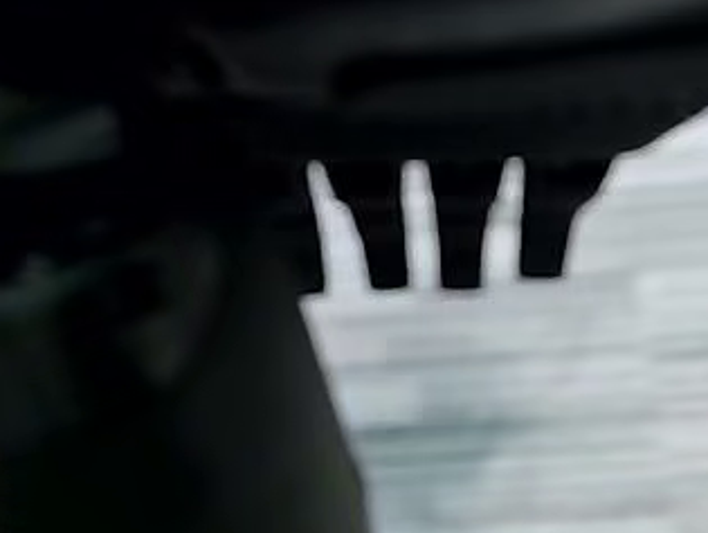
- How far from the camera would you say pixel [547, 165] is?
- Roughly 3.4 inches
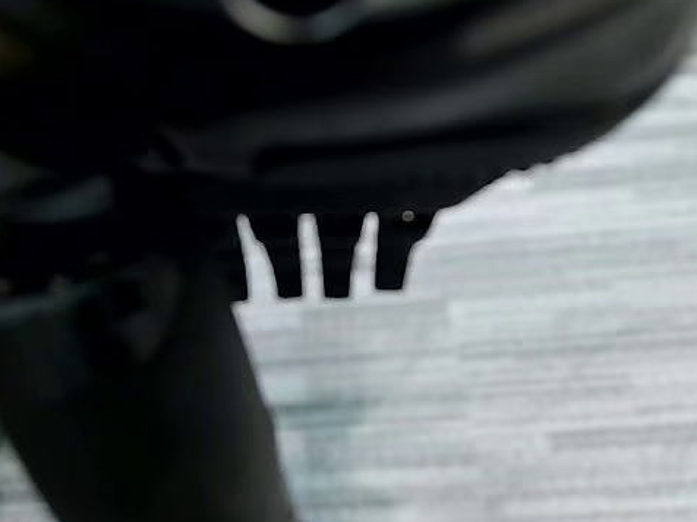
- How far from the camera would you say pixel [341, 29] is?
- Roughly 1.7 inches
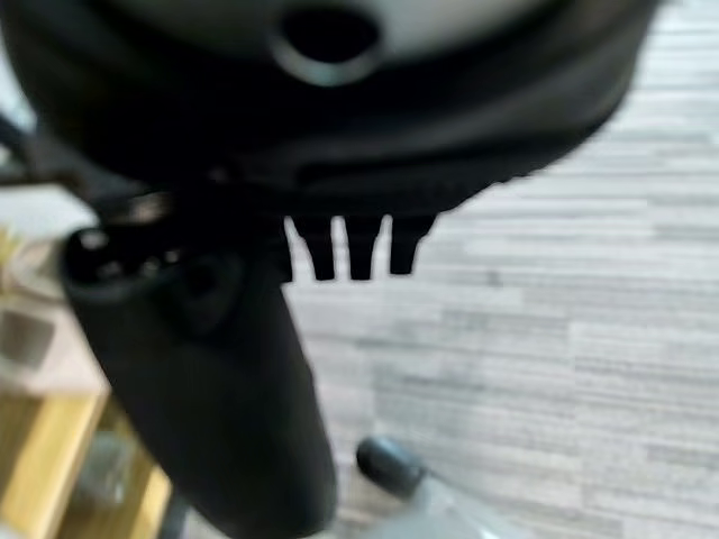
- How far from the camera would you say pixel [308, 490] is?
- Roughly 2.8 inches
